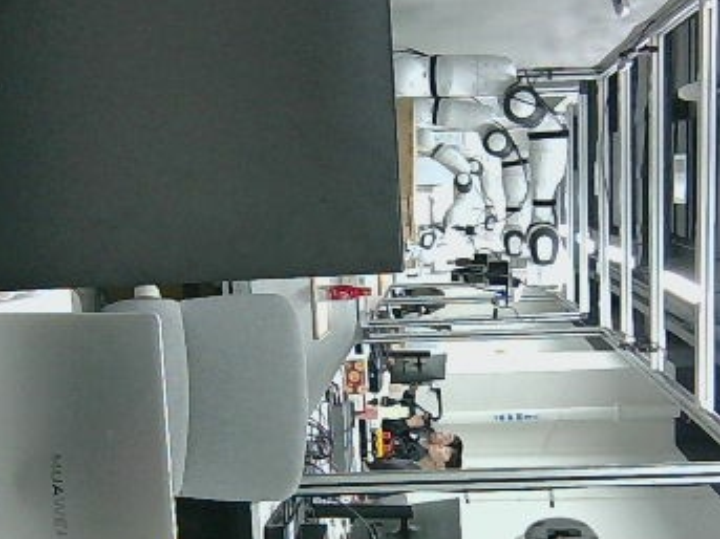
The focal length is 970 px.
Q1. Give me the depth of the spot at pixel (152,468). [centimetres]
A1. 76.9 cm

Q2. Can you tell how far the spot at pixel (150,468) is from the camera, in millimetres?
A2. 770 mm

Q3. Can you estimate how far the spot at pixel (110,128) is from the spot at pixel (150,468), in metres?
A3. 0.269 m

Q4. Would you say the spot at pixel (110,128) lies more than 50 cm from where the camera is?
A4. Yes

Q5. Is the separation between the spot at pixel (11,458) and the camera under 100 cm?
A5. Yes

